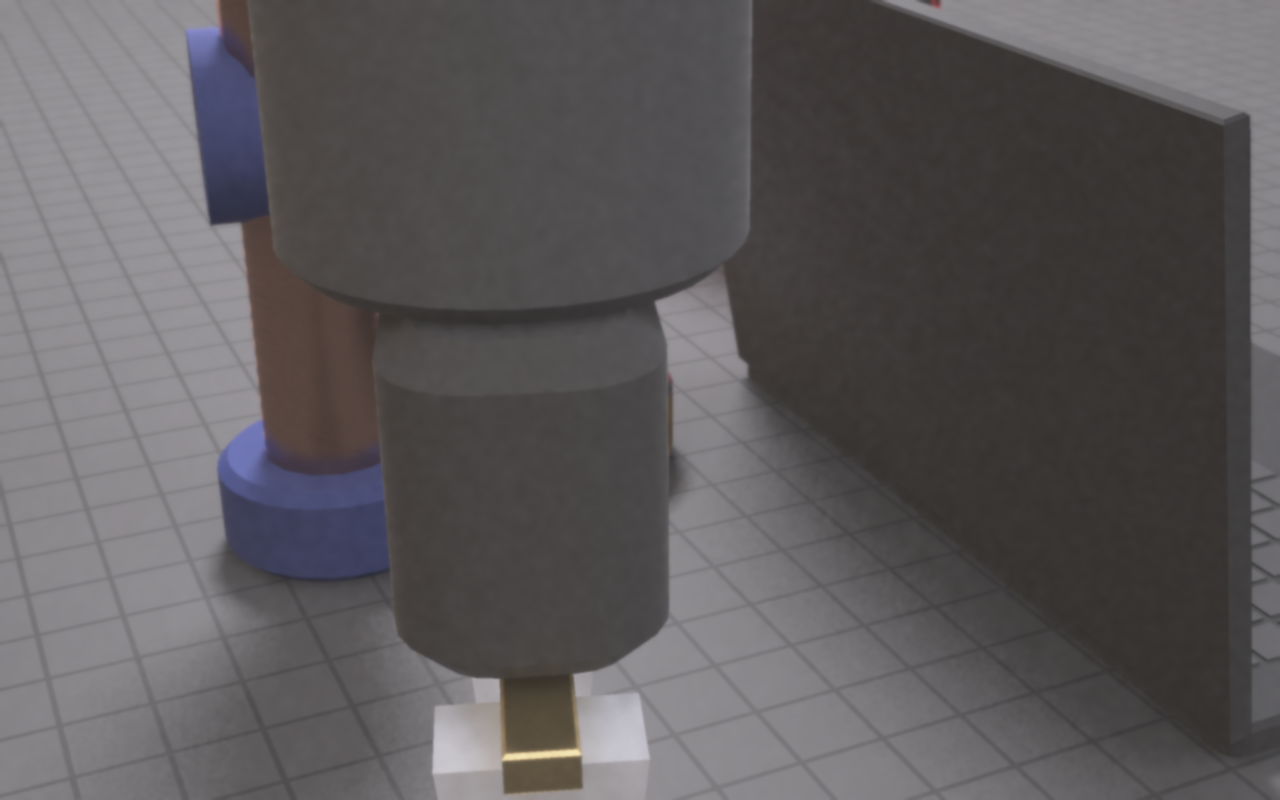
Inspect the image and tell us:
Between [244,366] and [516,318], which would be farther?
[244,366]

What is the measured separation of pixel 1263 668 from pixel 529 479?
1.252 feet

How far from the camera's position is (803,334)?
2.196 feet

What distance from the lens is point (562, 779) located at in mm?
205

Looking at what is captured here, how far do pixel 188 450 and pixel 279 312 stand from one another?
0.14m

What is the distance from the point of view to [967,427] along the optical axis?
0.57 m

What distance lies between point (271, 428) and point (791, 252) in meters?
0.21

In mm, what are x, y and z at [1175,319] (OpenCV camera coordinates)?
(140, -21, 439)

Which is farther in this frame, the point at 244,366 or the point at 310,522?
the point at 244,366

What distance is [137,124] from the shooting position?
1.13m

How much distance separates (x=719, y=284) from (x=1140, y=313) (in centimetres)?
41.1

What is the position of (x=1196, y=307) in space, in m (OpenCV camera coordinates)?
(0.142, -0.024, 0.429)

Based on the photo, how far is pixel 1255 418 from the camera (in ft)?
2.22

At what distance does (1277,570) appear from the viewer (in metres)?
0.57

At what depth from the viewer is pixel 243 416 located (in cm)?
71.2

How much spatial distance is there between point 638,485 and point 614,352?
0.02 m

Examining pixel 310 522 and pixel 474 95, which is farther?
pixel 310 522

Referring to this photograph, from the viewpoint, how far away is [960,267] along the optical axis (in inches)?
21.02

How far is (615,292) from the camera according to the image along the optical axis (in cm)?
20.3

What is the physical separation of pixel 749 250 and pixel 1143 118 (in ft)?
0.92

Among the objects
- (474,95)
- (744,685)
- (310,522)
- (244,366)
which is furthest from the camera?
(244,366)

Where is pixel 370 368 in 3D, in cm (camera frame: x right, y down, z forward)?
(-9.3, -1.1, 57.8)

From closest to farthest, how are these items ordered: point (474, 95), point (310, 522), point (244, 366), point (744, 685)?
1. point (474, 95)
2. point (744, 685)
3. point (310, 522)
4. point (244, 366)
